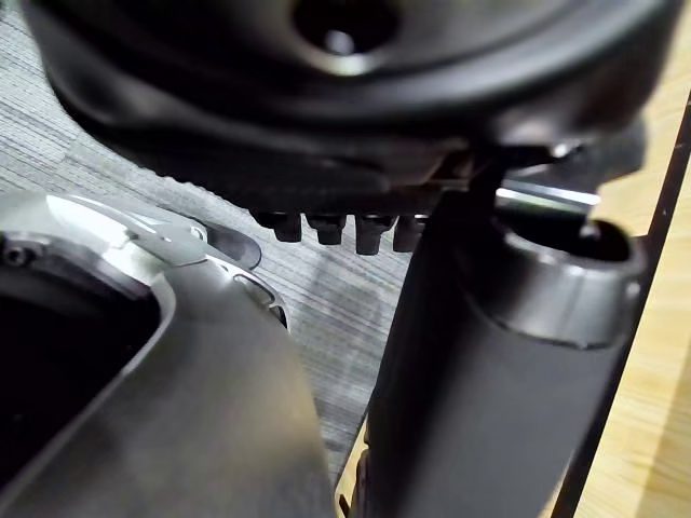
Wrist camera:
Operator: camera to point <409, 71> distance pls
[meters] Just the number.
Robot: 0.041
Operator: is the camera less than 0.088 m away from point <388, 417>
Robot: yep
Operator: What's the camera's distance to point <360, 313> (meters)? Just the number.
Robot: 0.680
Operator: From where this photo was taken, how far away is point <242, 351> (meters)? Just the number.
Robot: 0.126
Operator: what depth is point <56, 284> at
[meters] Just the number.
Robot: 0.147
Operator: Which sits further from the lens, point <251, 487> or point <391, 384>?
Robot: point <251, 487>
